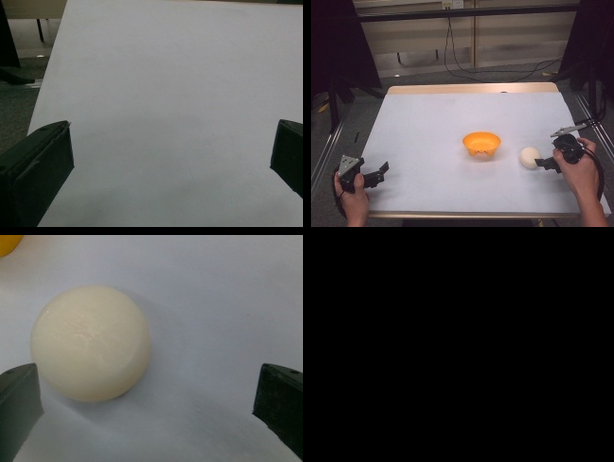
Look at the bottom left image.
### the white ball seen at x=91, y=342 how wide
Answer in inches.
Roughly 2.5 in

